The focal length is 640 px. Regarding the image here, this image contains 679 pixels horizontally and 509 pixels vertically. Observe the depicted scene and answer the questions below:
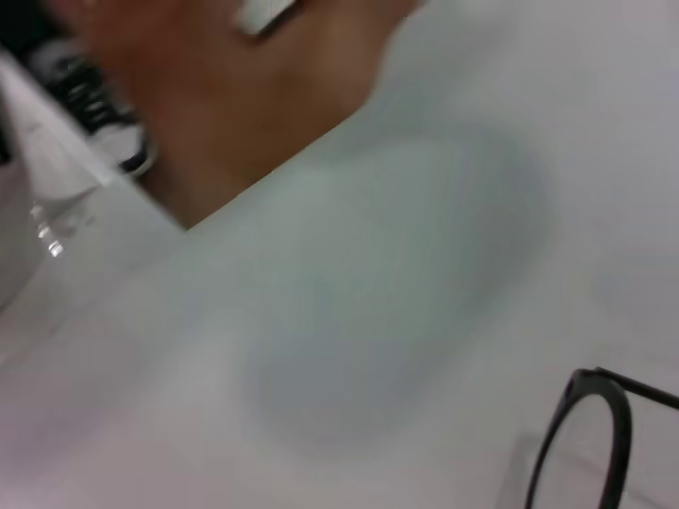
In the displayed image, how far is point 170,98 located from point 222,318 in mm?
871

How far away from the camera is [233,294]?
261mm

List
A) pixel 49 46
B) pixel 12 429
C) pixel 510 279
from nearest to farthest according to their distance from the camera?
pixel 12 429 < pixel 510 279 < pixel 49 46

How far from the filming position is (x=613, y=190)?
0.34 metres

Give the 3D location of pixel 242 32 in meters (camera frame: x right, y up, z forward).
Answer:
(-0.181, 0.389, 1.122)

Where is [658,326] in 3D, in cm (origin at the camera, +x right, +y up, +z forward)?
(15.4, -3.5, 32.0)

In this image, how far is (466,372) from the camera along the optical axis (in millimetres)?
282

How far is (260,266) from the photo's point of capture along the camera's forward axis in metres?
0.27

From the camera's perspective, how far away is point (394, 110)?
0.31 m

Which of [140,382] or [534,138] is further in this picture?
[534,138]

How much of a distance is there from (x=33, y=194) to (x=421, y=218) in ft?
1.80

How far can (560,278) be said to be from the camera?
0.31m

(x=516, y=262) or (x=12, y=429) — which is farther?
(x=516, y=262)

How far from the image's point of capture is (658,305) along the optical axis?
324 mm

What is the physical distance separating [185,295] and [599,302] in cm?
19.6

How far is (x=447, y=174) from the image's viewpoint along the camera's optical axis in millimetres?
311

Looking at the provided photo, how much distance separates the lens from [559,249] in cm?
31.6

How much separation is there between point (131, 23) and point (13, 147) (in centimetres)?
53.6

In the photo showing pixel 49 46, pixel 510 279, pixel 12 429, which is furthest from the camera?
pixel 49 46

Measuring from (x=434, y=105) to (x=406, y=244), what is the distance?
0.08 meters

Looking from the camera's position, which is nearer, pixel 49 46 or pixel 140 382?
pixel 140 382

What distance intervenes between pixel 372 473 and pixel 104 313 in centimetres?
12.1

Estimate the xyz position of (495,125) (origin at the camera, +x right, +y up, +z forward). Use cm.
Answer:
(7.6, 6.7, 32.9)
